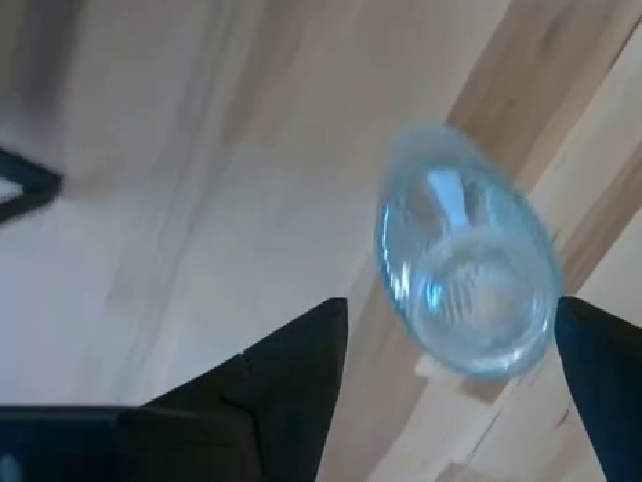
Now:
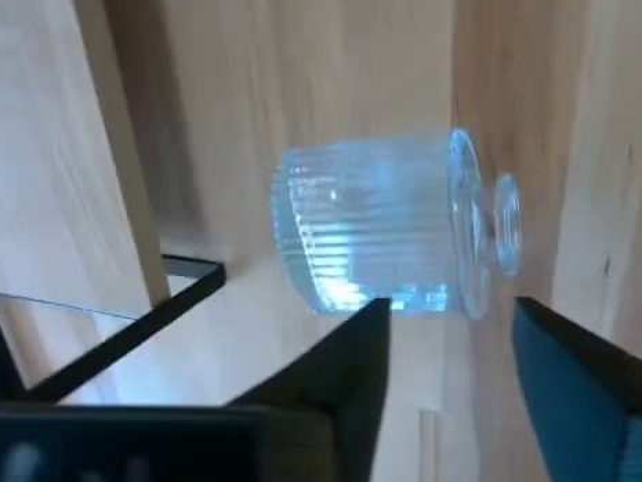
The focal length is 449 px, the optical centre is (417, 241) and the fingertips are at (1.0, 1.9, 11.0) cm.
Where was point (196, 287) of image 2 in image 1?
[20, 202]
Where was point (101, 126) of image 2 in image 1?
out of view
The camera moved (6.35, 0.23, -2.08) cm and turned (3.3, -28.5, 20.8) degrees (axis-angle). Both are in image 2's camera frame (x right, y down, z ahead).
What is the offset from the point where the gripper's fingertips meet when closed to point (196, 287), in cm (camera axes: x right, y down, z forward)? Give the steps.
Same point in image 1: (20, 202)
Lens distortion: small
Without the rotation = (20, 202) rotated by (-3.3, 28.5, -20.8) degrees = (322, 310)
Parallax in x = 322 − 196 = 126 px
Pixels from centre = 322 − 417 = -95 px
Depth = (focal length × move right − pixels from centre × move ahead) / parallax = (449 × 6.35 − (-95) × (-2.08)) / 126 = (2851.15 − 197.6) / 126 = 2653.55 / 126 = 21.1 cm
Right of the camera = (x − centre x) × depth / focal length = (196 − 417) × 21.1 / 449 = -10.4 cm
Down from the camera = (y − centre y) × depth / focal length = (287 − 241) × 21.1 / 449 = 2.2 cm
From the fingertips = (right, down, depth) − fingertips = (-10.4, 2.2, 21.1) − (1.0, 1.9, 11.0) = (-11.4, 0.3, 10.1) cm
Between the fingers? no
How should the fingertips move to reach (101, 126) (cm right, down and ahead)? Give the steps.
Same point in image 1: out of view, so can't triangulate
Depth ≈ 16.1 cm
Right of the camera ≈ -11.5 cm
Down from the camera ≈ -4.2 cm
From the fingertips = (right, down, depth) − fingertips = (-11.5, -4.2, 16.1) − (1.0, 1.9, 11.0) = (-12.5, -6.1, 5.1) cm
Between the fingers? no
